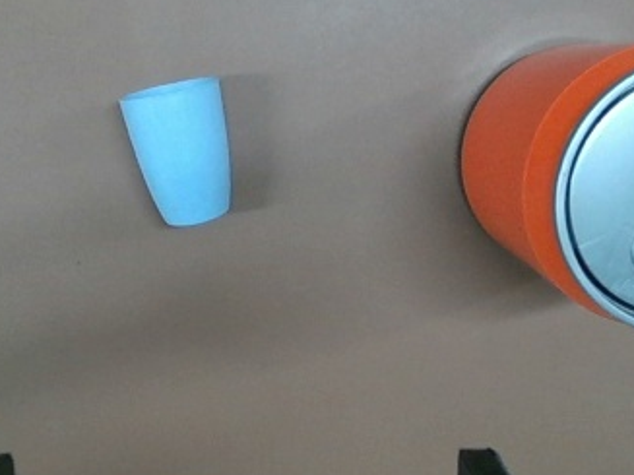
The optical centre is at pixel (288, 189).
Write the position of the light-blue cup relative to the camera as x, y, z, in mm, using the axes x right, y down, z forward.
[-82, -49, 558]
